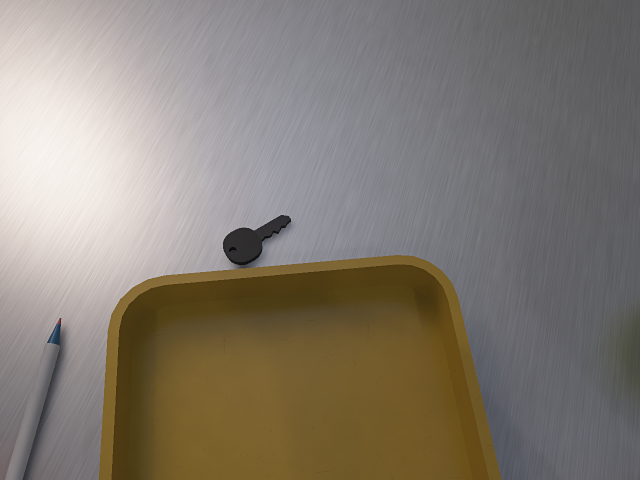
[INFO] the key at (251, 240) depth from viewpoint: 13 inches
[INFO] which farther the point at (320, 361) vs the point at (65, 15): the point at (65, 15)
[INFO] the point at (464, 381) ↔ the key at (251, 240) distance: 5 inches
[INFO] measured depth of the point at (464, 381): 11 inches
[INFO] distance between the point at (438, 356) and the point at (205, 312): 5 inches
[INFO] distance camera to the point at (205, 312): 12 inches
